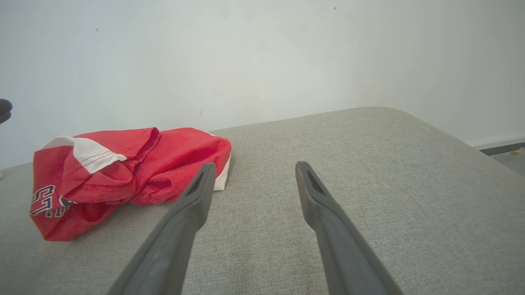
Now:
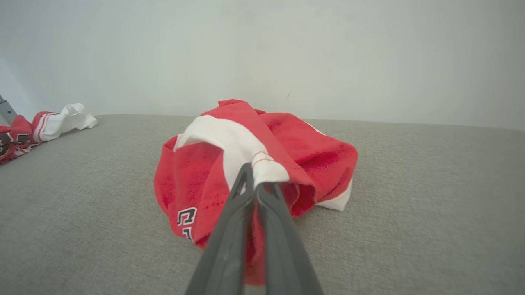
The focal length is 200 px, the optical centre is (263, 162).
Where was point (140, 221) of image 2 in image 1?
[55, 245]
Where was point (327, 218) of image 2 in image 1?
[212, 198]
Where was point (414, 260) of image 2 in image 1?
[268, 208]
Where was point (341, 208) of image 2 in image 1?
[221, 188]
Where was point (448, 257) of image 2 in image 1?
[291, 200]
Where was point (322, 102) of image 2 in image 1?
[230, 113]
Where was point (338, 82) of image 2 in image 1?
[238, 95]
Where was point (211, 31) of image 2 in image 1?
[112, 66]
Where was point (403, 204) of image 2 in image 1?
[268, 175]
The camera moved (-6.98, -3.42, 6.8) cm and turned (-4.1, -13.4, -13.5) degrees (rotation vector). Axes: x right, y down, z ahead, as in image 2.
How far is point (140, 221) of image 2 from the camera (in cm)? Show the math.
Same point in image 1: (55, 245)
Lens distortion: too large to triangulate
Depth ~ 19.9 cm
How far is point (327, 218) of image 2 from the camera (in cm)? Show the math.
Same point in image 1: (212, 198)
Lens distortion: small
Without the rotation = (212, 198) rotated by (4.1, 13.4, 13.5) degrees = (255, 176)
Shift in x = 255 - 327 = -72 px
Pixels from centre = 255 - 263 = -8 px
Depth = (focal length * move right - pixels from centre * move ahead) / shift = (200 * (-6.98) - (-8) * 6.8) / (-72) = (-1396 - (-54.4)) / (-72) = -1341.6 / (-72) = 18.6 cm
